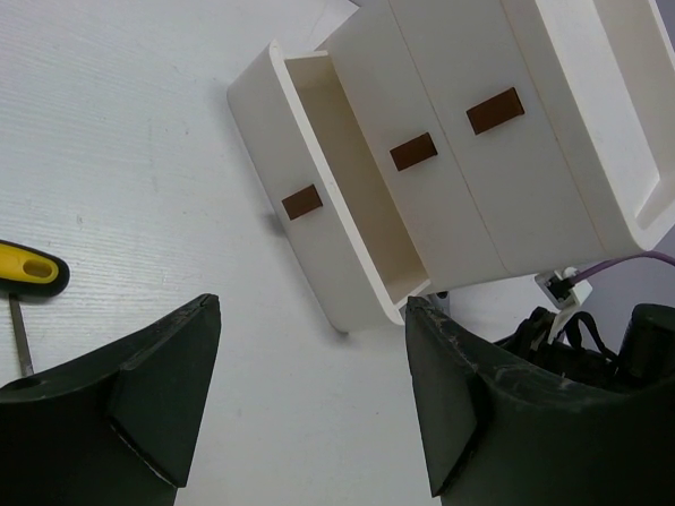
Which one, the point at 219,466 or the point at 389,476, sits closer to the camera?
the point at 219,466

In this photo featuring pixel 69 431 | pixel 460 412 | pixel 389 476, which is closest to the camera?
pixel 69 431

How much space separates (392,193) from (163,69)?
22.9 cm

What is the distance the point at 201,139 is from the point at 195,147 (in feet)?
0.03

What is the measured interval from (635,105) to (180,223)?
1.413 ft

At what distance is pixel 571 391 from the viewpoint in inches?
2.78

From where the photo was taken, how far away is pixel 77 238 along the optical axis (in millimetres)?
306

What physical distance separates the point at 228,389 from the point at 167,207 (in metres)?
0.15

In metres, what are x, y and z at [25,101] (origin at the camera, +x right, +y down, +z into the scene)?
(-0.219, -0.107, 0.304)

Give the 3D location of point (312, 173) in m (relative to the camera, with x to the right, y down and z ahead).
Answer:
(-0.021, -0.066, 0.372)

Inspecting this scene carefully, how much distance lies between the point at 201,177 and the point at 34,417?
1.128 feet

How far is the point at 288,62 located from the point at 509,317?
1.559 ft

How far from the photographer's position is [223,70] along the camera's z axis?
0.42 m

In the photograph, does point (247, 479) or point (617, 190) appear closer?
point (617, 190)

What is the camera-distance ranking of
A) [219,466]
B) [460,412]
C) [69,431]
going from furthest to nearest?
[219,466], [460,412], [69,431]

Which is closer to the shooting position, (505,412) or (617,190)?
(505,412)

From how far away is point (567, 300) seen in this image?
0.44 m

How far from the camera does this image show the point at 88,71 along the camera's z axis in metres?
0.34

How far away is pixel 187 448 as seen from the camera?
0.383 feet

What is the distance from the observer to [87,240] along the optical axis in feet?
1.02

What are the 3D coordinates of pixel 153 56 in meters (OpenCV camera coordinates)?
(-0.158, -0.169, 0.376)

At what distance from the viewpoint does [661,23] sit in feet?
1.33

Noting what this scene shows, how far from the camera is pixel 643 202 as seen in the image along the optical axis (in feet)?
1.24
